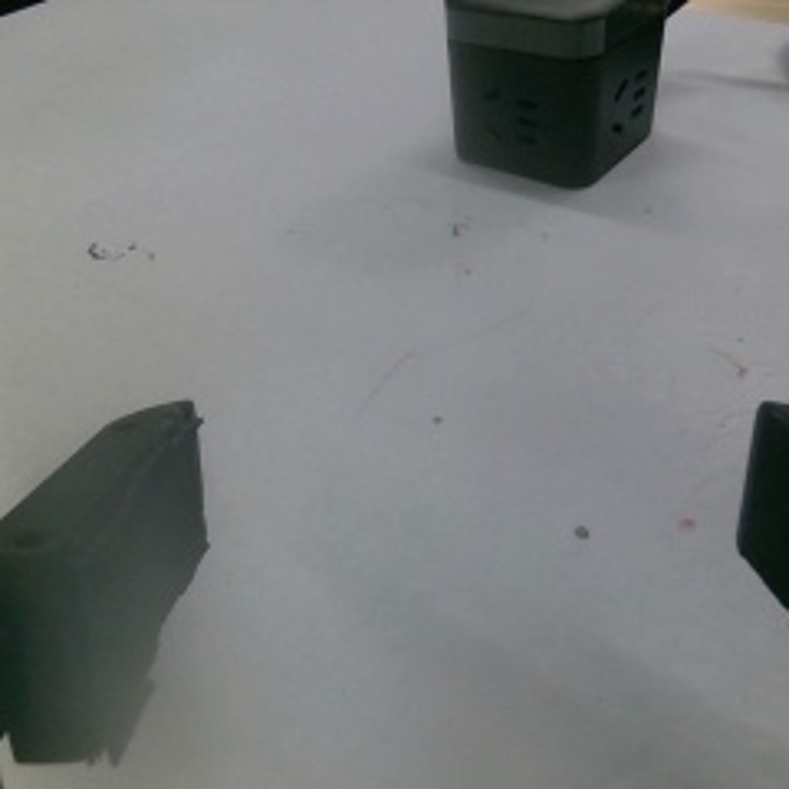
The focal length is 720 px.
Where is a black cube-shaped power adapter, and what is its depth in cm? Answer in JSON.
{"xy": [553, 57], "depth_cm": 22.2}
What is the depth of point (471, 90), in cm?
24.8
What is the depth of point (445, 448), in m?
0.172
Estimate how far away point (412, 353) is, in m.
0.197
